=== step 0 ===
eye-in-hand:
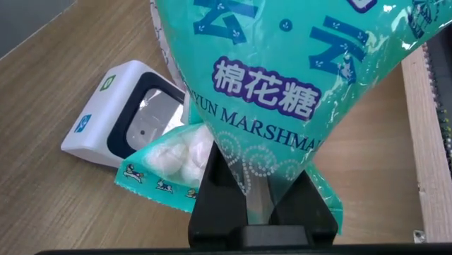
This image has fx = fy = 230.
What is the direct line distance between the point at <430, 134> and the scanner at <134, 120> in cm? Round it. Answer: 32 centimetres
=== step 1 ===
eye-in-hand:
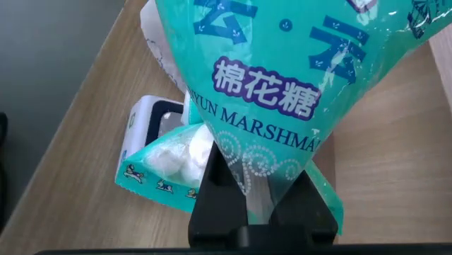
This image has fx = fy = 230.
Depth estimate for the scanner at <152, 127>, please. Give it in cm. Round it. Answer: 24 centimetres
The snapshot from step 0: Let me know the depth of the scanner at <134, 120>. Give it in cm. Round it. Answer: 20 centimetres
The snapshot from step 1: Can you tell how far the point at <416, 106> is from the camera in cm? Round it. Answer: 39 centimetres
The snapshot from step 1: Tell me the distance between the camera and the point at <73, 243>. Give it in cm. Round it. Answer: 23 centimetres
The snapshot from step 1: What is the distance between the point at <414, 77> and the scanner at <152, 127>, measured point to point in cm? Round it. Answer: 45 centimetres
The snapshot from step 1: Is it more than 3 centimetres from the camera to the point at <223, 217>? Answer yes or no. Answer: yes
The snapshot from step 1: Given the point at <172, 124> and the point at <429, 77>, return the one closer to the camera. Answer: the point at <172, 124>
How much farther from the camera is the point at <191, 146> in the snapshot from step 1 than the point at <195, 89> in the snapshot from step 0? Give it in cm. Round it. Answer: 4 centimetres
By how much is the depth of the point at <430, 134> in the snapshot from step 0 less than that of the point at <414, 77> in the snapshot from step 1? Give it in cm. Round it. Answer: 14 centimetres
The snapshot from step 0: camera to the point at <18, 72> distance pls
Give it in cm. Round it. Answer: 19 centimetres
